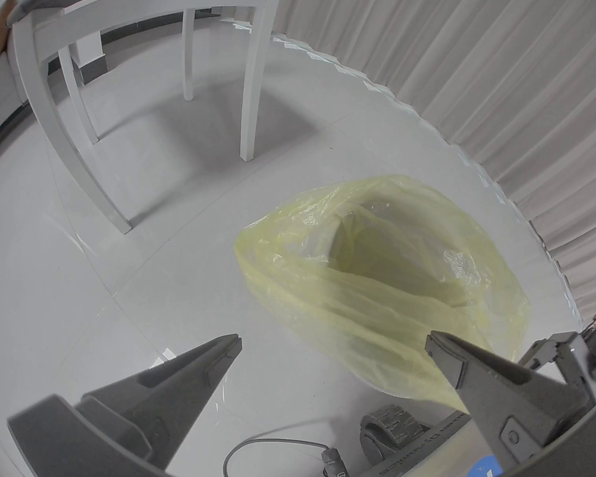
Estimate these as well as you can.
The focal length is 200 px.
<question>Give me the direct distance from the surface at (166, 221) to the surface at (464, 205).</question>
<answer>Straight line: 41.1 inches.</answer>
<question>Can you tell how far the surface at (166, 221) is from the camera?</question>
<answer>That's 15.6 inches.</answer>
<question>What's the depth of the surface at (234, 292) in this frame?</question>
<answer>About 14.6 inches.</answer>
